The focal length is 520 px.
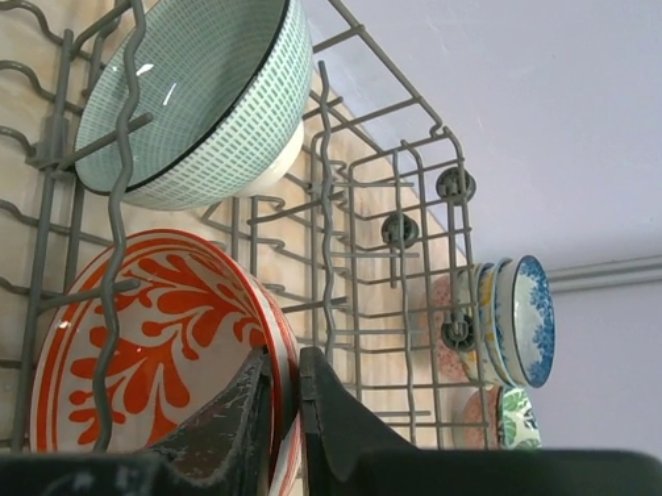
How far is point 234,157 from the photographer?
0.17 metres

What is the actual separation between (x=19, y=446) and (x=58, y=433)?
0.02m

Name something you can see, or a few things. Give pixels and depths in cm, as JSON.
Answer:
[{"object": "pale green bowl", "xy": [208, 84], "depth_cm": 23.4}, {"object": "red-and-white bowl", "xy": [149, 341], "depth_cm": 18.4}]

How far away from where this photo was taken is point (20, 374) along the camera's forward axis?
0.19 meters

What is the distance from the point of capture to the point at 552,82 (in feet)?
1.61

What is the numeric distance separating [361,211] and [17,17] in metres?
0.30

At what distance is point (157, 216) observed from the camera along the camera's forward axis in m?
0.26

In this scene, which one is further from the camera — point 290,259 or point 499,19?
point 499,19

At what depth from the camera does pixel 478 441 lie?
0.53 metres

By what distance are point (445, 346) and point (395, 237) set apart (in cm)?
9.9

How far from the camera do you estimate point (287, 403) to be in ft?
0.40

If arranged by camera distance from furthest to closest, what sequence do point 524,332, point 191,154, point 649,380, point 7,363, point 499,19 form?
point 649,380
point 524,332
point 499,19
point 7,363
point 191,154

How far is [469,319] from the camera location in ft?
1.29

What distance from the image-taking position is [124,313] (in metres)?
0.18

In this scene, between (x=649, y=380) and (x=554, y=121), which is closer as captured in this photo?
(x=554, y=121)

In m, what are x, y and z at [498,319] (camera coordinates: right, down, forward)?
(0.139, 0.060, 0.437)

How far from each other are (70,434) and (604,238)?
0.71m

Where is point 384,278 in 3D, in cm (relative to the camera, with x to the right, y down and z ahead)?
(4.9, 2.8, 47.9)
